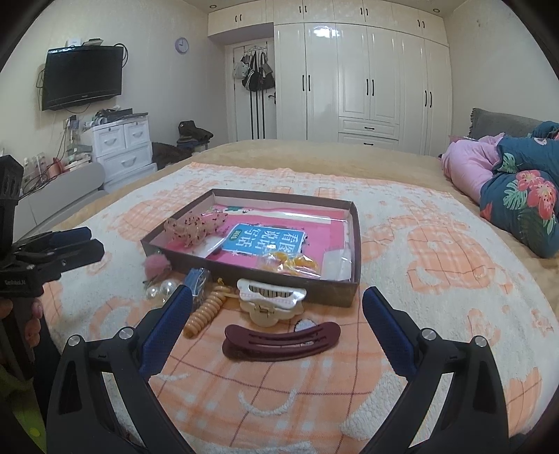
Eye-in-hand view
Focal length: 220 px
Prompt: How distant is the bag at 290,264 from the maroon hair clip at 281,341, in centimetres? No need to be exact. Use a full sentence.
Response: The direct distance between the maroon hair clip at 281,341 and the bag at 290,264 works out to 11 cm.

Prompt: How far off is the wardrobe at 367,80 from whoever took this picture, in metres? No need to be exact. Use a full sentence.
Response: Looking through the camera, the wardrobe at 367,80 is about 1.97 m away.

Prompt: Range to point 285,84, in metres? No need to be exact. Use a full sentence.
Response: The distance between the lens and point 285,84 is 2.27 m.

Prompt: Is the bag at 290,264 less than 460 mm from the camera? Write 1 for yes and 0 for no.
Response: 1

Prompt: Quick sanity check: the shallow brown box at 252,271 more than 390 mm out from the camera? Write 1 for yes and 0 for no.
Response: 0

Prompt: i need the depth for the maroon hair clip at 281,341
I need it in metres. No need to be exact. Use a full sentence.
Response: Relative to the camera, the maroon hair clip at 281,341 sits at a depth of 0.18 m.

